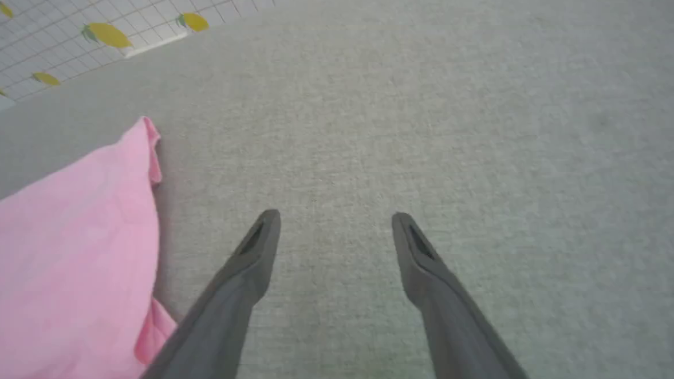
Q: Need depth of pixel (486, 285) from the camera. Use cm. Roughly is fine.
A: about 11 cm
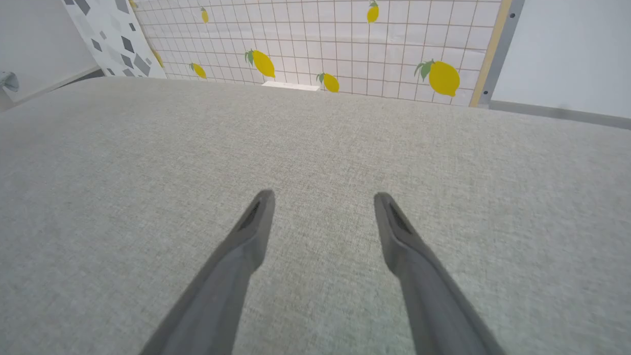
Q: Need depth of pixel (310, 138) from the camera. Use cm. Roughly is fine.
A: about 21 cm
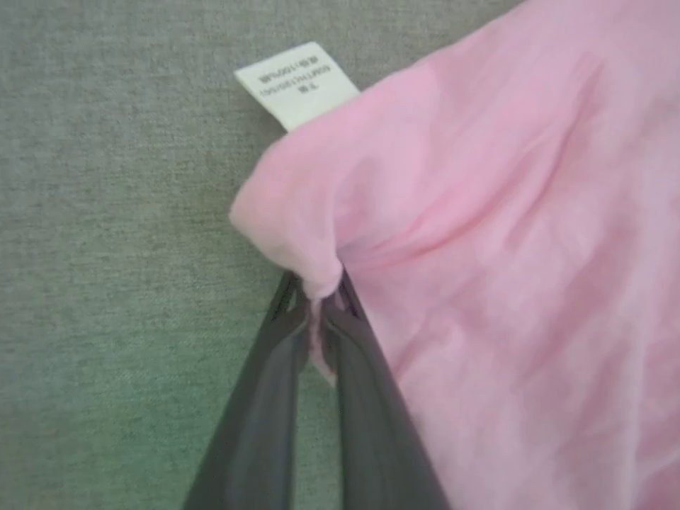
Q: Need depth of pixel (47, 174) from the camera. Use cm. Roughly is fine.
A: about 9 cm
